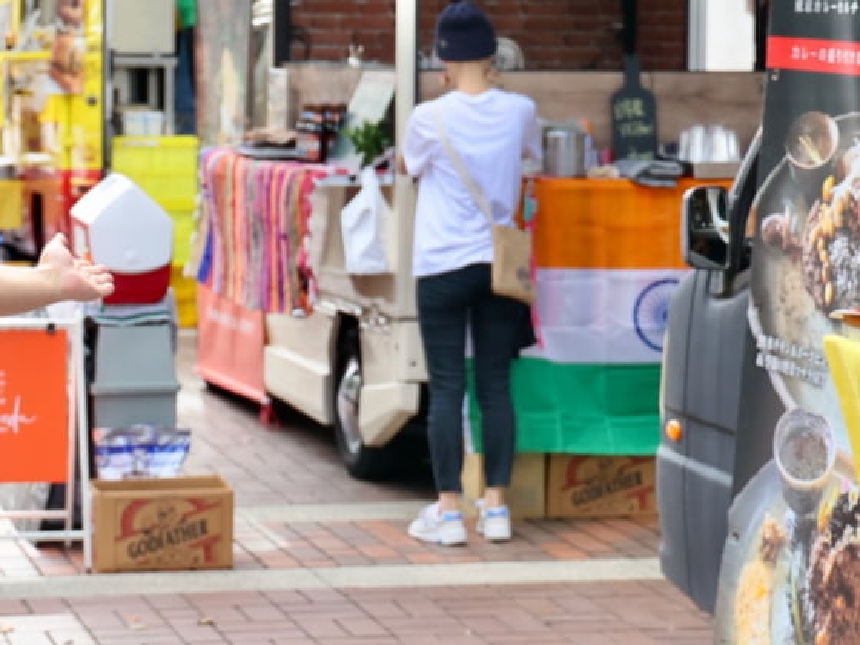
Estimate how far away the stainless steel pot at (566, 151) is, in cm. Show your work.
Edge pixels: (563, 124), (563, 177)
Real size ≈ 20.4 cm
Size in the image = 177 − 124 = 53 px
Focal length ≈ 2250 px
Depth = focal length × real size / size in the image = 2250 × 20.4 / 53 = 866.0 cm
